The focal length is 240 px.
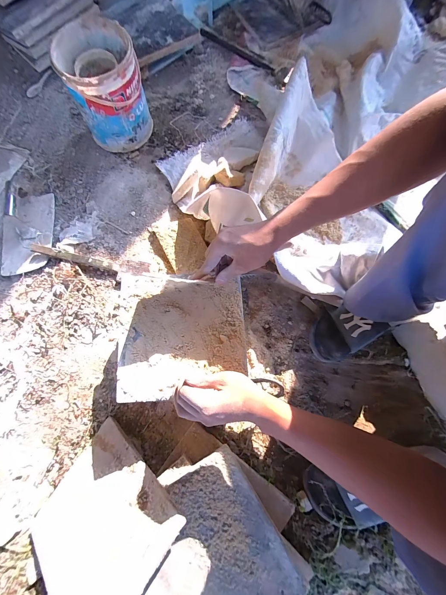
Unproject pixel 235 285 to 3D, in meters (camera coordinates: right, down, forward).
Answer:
(0.023, -0.021, 0.460)

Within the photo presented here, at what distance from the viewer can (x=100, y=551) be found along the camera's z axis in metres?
0.380

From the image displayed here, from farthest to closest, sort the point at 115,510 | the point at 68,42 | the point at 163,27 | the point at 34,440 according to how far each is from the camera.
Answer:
the point at 163,27
the point at 68,42
the point at 34,440
the point at 115,510

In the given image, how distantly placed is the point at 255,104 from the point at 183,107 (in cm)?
21.8

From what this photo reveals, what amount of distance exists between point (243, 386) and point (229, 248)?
206 mm

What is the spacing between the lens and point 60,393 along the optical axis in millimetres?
532

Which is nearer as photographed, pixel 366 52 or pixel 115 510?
pixel 115 510

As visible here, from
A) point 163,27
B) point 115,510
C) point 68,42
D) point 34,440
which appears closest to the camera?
point 115,510

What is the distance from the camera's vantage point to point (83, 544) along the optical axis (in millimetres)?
392

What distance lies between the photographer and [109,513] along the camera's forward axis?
404mm

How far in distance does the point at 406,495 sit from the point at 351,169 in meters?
0.376

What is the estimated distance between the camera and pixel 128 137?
26.03 inches

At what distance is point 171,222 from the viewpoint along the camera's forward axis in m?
0.619

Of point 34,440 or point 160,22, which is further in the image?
point 160,22

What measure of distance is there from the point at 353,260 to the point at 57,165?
2.682 ft

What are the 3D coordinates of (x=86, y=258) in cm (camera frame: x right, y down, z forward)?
(-34.5, -9.6, 60.0)

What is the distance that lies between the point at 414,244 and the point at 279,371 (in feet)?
1.191

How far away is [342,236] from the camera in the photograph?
64.0 cm

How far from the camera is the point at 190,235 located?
1.995 feet

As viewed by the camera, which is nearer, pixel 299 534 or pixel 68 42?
pixel 299 534

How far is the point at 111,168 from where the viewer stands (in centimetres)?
68.2

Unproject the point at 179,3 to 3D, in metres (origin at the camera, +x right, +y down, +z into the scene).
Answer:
(-0.135, -0.889, 0.762)

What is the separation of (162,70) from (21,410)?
102.0 centimetres
